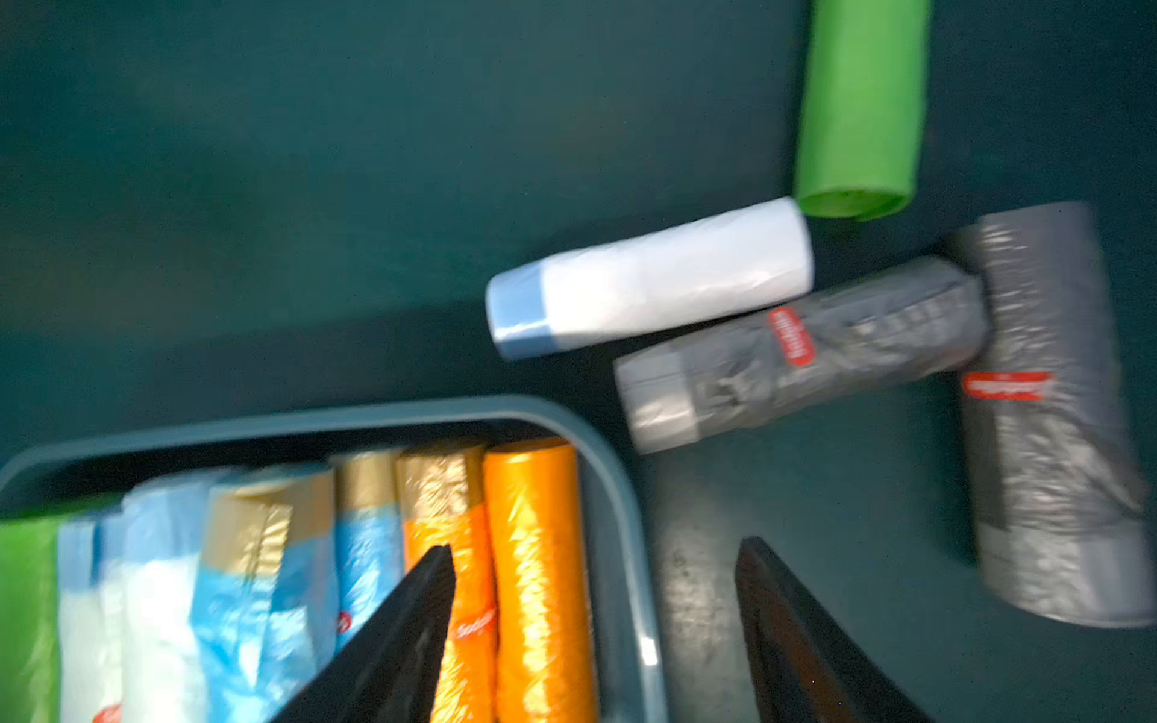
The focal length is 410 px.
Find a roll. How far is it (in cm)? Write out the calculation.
Pixel: (548, 691)
Opposite edges: (497, 584), (586, 579)
Size in pixels = sqrt((586 - 497)^2 + (584 - 579)^2) = 89 px
Physical size: about 4.3 cm
Depth = focal length * physical size / size in pixels = 410 * 4.3 / 89 = 19.8 cm
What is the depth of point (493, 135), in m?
0.25
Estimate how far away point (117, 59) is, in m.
0.30
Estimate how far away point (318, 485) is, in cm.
18.8
